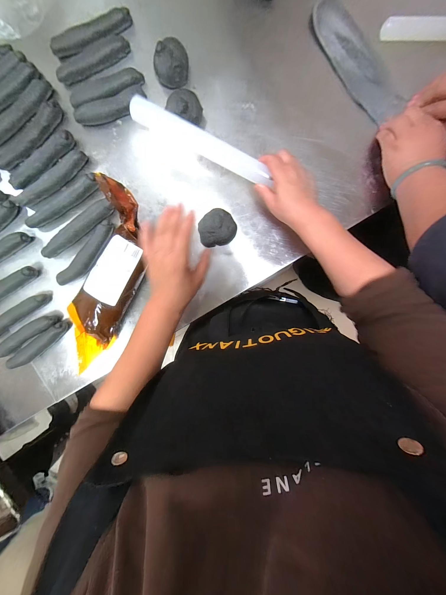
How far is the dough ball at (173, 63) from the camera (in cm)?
38.3
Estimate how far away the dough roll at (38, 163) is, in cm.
41.9
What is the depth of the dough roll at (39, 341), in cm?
44.1
